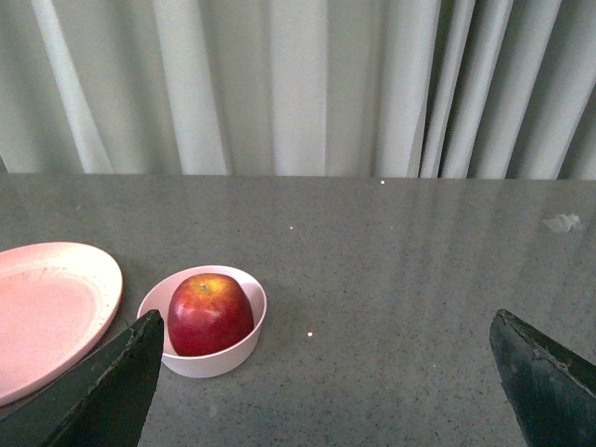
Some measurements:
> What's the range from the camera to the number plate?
not visible
> Give a pixel on the apple, and its distance along the optical axis in centimetres.
<210, 314>, 33.7 cm
> Estimate how far the bowl near <224, 360> lies from the spot at <184, 401> in the physical scene.
4.9 cm
> What's the range from the camera to the spot at <345, 220>?
60.8 cm
